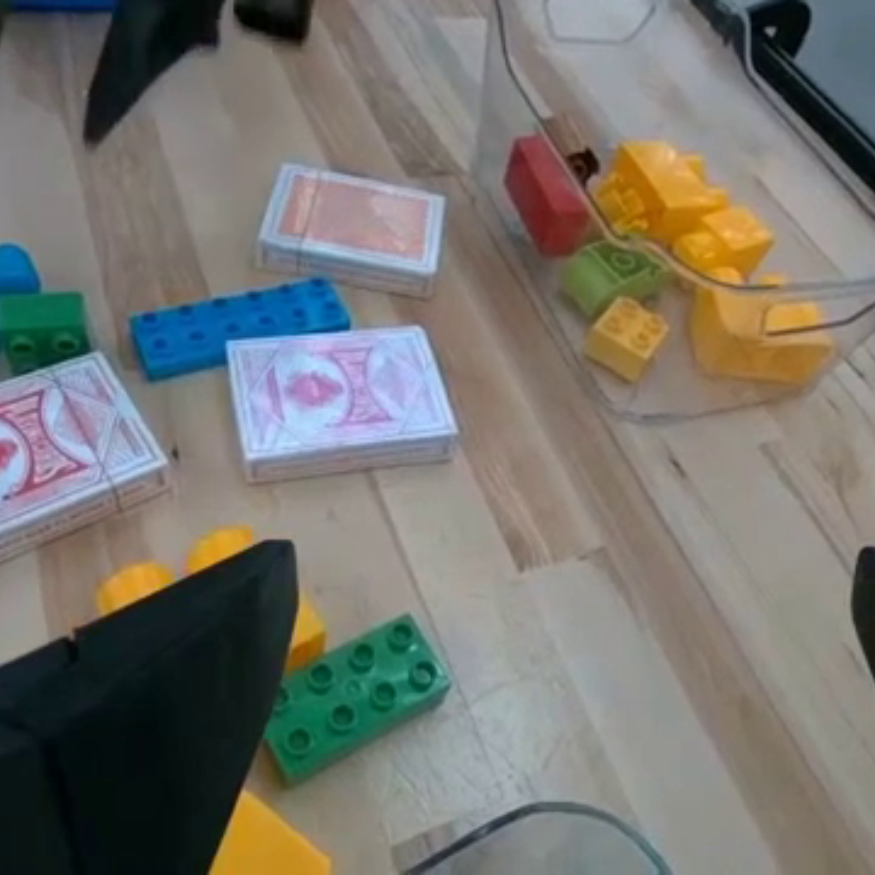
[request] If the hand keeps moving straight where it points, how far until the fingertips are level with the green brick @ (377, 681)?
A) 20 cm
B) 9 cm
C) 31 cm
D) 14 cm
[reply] D
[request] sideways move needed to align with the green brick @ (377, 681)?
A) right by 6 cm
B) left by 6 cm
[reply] B
